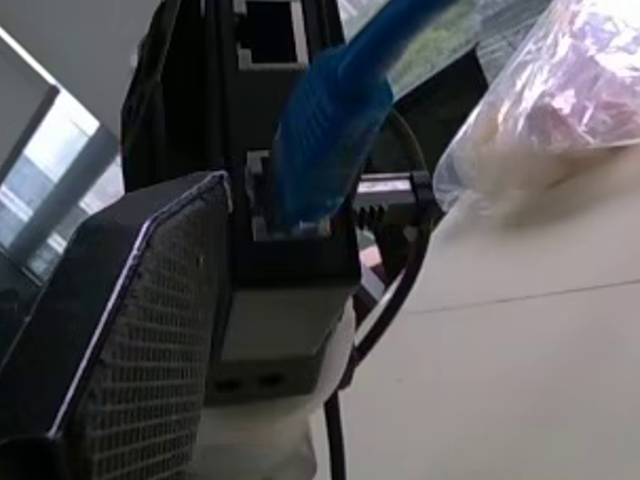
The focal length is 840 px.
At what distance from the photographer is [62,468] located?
2.41 inches

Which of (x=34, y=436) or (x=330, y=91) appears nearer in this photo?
(x=34, y=436)

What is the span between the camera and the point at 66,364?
0.212 ft

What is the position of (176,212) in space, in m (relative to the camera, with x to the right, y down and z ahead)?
(-0.014, -0.003, 0.085)

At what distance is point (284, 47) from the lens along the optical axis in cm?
15.0

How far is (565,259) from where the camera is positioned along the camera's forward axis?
50.4 centimetres

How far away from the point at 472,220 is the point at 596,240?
0.203 m

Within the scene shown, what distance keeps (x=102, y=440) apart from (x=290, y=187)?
5.3 cm

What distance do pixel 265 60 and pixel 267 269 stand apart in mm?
38

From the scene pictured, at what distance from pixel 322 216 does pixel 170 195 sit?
0.035 m

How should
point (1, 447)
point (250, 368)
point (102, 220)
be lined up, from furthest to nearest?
point (250, 368) > point (102, 220) > point (1, 447)

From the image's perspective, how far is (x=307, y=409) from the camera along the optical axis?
22.6cm

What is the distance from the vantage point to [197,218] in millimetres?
90

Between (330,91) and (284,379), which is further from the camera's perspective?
(284,379)

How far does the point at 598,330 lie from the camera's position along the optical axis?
1.364 ft

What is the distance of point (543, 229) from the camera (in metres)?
0.557

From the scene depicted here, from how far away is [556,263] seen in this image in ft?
1.664

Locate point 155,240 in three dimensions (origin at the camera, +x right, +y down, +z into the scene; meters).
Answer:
(-0.015, 0.000, 0.078)

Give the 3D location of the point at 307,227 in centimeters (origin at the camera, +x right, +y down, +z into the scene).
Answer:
(-0.2, -0.2, 14.5)

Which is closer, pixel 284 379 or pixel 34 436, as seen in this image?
pixel 34 436

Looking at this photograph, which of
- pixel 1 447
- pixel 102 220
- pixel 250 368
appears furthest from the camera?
pixel 250 368

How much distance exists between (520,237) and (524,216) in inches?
1.01
